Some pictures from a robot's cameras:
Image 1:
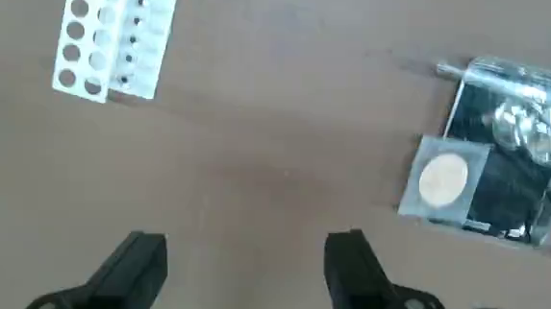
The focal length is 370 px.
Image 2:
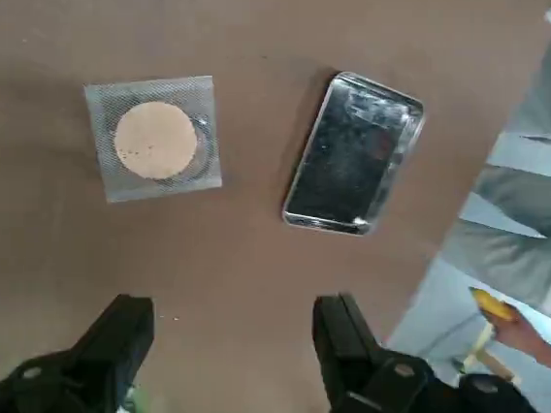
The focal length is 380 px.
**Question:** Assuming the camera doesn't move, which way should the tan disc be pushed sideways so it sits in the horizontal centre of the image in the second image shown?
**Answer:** right

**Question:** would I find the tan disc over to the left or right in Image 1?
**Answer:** right

